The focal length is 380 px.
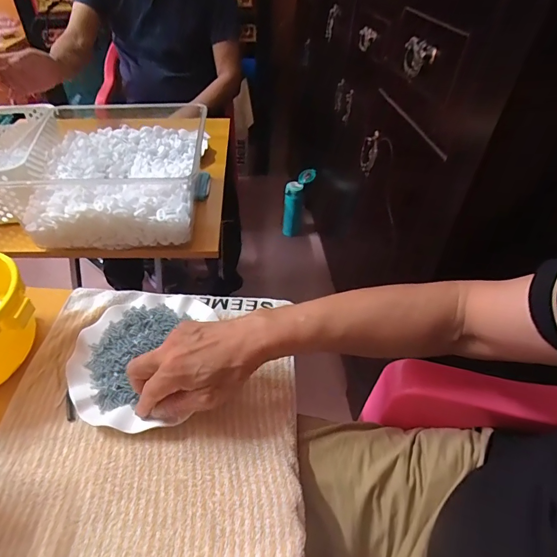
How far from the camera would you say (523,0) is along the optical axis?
40.7cm

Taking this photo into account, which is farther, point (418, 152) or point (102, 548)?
point (418, 152)

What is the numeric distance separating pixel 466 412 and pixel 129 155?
0.664 meters

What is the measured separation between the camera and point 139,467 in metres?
0.359

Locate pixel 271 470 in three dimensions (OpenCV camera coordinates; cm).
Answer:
(-0.9, 18.7, 36.8)

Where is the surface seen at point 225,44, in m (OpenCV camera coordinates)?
(-0.169, -0.717, 1.145)

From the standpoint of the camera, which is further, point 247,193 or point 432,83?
point 247,193

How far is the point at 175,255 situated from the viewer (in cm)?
61.9

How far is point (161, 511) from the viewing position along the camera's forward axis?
33.5cm

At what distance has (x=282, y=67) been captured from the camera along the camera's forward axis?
1383 millimetres

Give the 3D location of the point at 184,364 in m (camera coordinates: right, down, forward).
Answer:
(-0.088, 0.080, 0.339)

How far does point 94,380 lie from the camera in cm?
40.7

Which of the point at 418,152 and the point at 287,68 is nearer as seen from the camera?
the point at 418,152

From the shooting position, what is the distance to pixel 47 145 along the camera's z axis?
2.284 feet

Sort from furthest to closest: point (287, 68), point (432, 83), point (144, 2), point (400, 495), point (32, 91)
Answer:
point (287, 68)
point (144, 2)
point (32, 91)
point (432, 83)
point (400, 495)

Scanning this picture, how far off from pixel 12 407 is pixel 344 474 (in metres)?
0.371

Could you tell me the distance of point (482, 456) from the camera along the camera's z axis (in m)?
0.434

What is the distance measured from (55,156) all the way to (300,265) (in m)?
0.991

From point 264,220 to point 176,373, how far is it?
1.158 metres

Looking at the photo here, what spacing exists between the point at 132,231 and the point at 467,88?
513 mm

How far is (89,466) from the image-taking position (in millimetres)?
356

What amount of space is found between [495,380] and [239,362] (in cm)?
32.1

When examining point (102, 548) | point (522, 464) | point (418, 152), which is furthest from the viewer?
point (418, 152)
